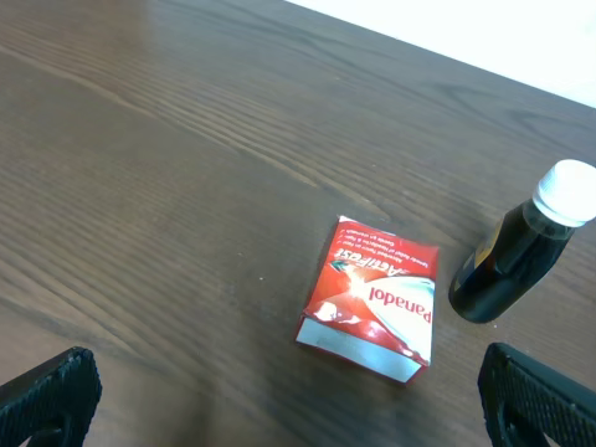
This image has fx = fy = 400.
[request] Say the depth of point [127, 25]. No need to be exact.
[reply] 459 mm.
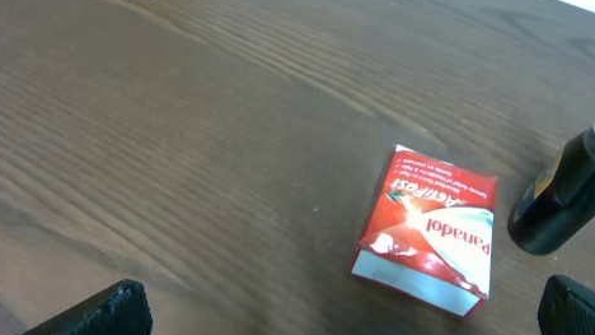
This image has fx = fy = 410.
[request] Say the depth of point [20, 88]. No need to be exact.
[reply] 313 mm.
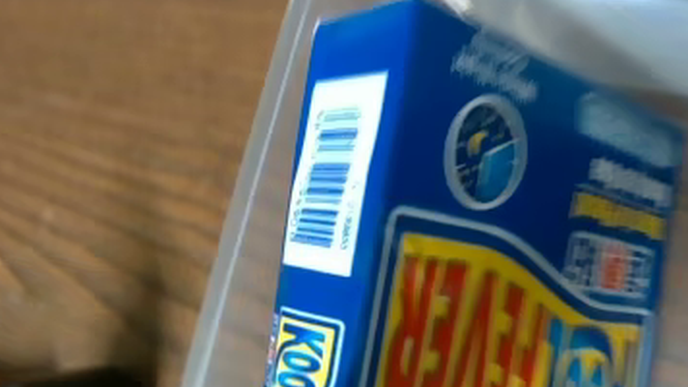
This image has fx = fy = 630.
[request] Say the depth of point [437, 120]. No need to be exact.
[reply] 105 mm.
